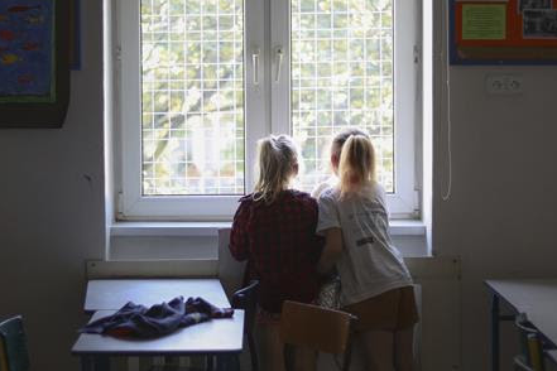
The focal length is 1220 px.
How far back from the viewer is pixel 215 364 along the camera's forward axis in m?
4.94

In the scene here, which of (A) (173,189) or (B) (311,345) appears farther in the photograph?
(A) (173,189)

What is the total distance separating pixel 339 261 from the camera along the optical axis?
4.97m

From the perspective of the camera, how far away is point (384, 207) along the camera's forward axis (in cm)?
501

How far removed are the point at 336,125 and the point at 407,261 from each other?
712mm

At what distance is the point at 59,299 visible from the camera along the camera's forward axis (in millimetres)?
5199

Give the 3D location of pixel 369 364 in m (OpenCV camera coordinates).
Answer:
(0.37, 0.72, 4.96)

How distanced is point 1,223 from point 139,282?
0.66 m

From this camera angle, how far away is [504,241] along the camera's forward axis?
5228 mm

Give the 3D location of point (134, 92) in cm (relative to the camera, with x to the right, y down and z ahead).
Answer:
(-64, -41, 543)

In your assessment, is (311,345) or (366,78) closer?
(311,345)

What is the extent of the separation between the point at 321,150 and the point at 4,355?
2.00m

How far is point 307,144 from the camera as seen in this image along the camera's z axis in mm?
5454

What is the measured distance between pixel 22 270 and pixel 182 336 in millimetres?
1411

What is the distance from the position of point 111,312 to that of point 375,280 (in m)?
1.08

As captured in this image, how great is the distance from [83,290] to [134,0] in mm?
1296

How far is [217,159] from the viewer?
546 centimetres

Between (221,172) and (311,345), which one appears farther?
(221,172)

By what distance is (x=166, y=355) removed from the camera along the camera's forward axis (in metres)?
3.84

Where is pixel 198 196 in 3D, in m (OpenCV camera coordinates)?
(-0.35, 0.05, 5.45)

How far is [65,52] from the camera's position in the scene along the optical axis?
5.12 metres
